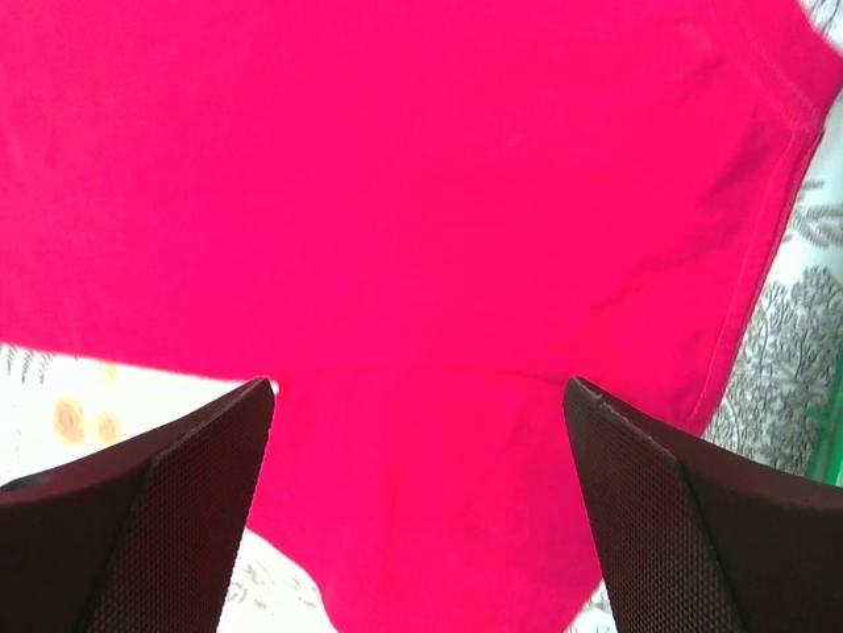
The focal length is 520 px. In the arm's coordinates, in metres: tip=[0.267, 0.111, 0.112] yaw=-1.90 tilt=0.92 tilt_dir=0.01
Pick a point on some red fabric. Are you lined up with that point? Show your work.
Red fabric: at (419, 211)
Spot straight below the gripper: (505, 358)
Gap right in the picture: about -0.043 m
Gap up in the picture: about 0.071 m
Picture right, in the arm's axes = (cos(yaw), sin(yaw)) = (cos(-1.90), sin(-1.90)) = (-0.323, -0.946)
Picture up, in the arm's axes = (-sin(yaw), cos(yaw)) = (0.946, -0.323)
Move = gap right * picture right + gap up * picture up = -0.043 * (-0.323, -0.946) + 0.071 * (0.946, -0.323) = (0.081, 0.018) m
New position = tip + move = (0.267, 0.111) + (0.081, 0.018) = (0.348, 0.129) m
Length of the move = sqrt(0.081^2 + 0.018^2) = 0.083 m
Lined up (within 0.02 m)? 0.083 >= 0.02, so no
